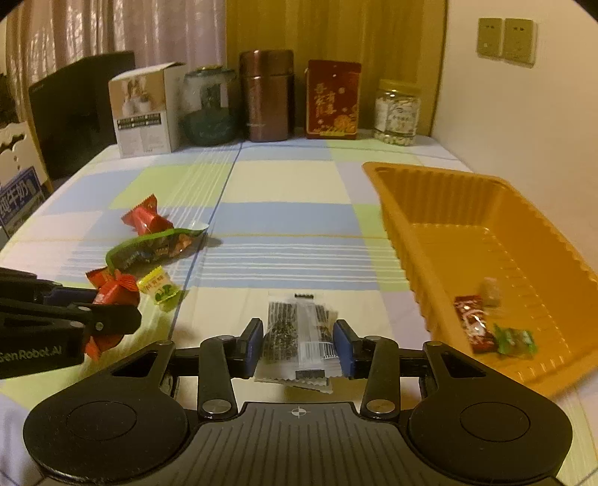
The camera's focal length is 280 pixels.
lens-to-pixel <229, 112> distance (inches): 19
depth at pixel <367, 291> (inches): 9
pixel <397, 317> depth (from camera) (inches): 8
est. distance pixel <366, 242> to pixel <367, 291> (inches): 3
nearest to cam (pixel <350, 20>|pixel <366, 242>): pixel <366, 242>
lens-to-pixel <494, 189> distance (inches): 11
